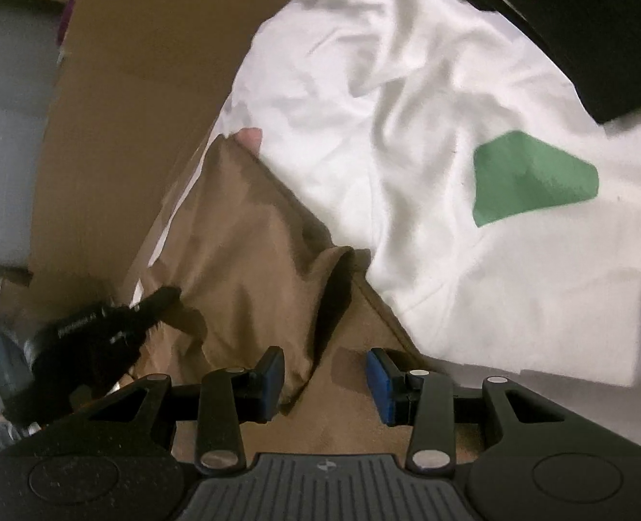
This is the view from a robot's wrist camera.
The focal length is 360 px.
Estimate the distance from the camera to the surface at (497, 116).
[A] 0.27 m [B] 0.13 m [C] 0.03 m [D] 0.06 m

B

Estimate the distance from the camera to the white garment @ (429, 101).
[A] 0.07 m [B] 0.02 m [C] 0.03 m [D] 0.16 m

D

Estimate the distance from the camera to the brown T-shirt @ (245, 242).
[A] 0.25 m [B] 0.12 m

A

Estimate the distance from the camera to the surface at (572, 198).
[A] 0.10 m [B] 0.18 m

A

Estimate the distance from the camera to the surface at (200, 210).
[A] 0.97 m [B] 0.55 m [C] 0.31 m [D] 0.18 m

C

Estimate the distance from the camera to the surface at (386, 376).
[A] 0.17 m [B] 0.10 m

B

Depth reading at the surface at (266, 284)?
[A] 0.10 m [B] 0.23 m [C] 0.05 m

B

